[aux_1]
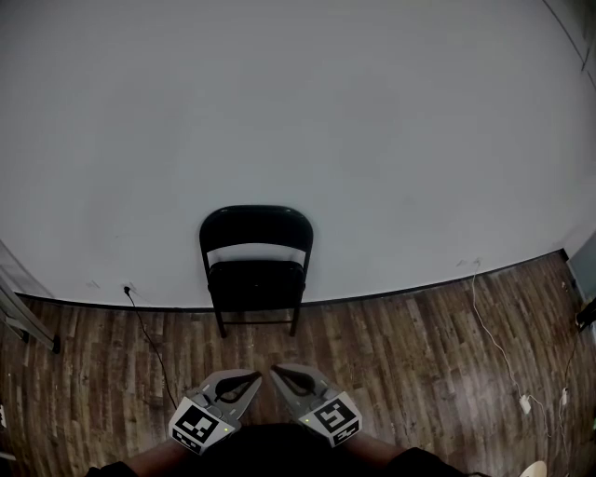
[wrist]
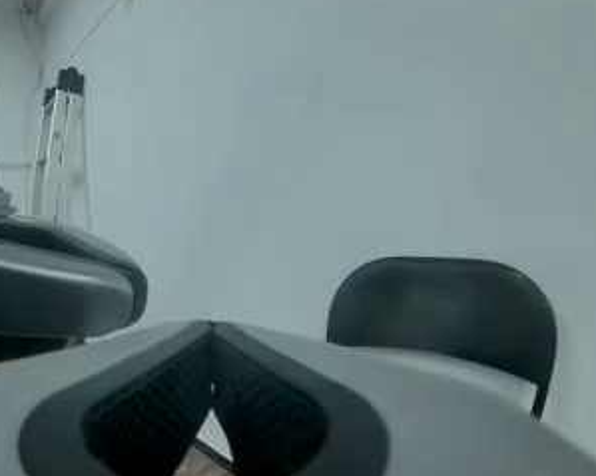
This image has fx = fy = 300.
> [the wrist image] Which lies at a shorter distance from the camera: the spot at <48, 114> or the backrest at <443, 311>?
The backrest at <443, 311>
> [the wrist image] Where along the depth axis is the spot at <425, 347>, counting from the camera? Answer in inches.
~24.0 inches
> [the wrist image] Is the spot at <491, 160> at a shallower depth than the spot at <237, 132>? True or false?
True
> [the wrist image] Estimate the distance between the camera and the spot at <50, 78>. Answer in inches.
~62.6 inches
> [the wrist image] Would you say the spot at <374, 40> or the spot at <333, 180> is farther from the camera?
The spot at <333, 180>
